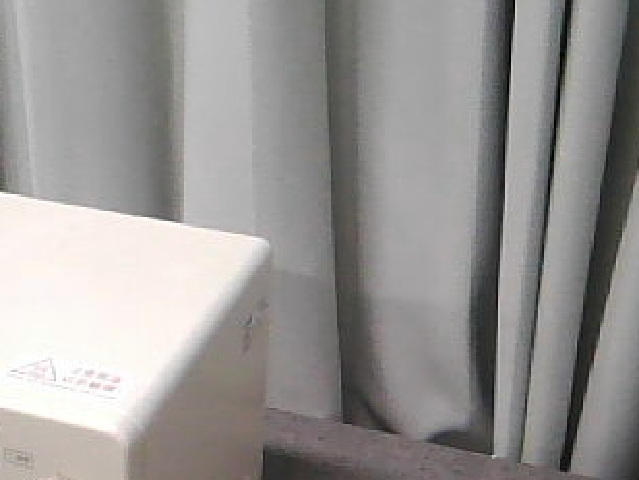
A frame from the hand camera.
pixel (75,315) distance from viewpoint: 47.1 centimeters
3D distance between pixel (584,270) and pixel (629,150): 8.4 centimeters
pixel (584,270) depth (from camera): 70.8 centimeters
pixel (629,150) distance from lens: 68.6 centimeters
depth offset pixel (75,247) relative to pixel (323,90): -16.1 centimeters
